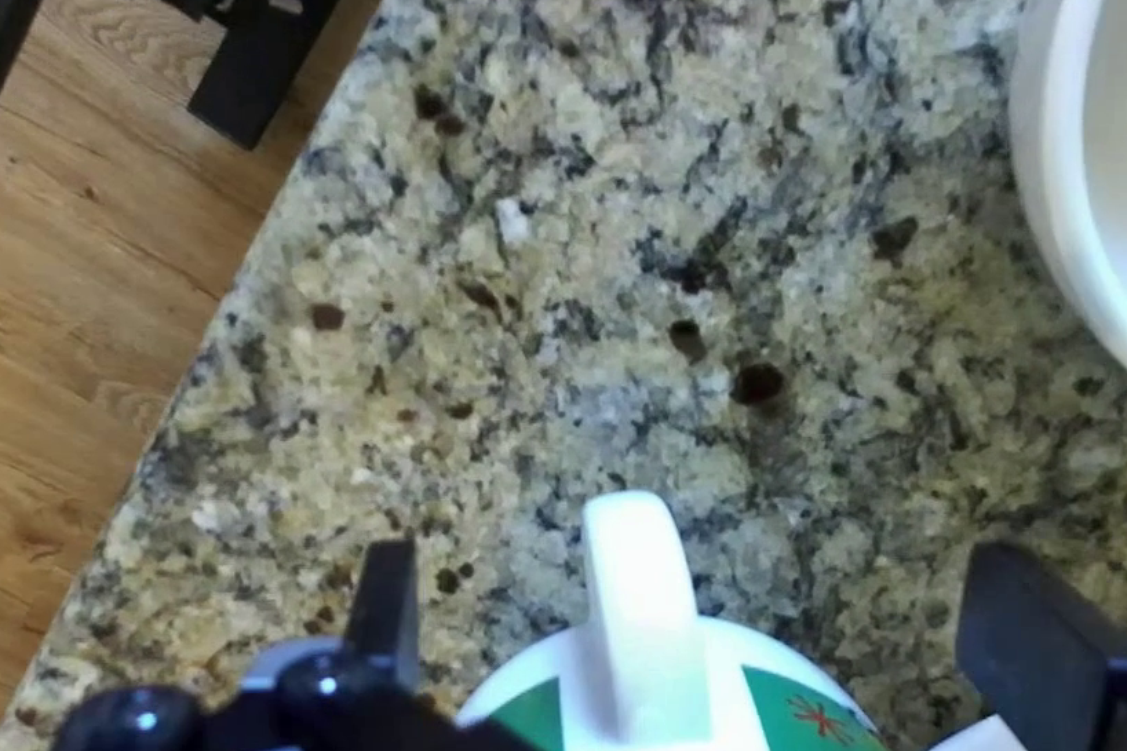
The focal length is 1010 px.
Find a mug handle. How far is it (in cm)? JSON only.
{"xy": [645, 635], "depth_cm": 18.0}
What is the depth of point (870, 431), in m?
0.244
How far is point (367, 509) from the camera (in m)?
0.254
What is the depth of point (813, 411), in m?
0.242
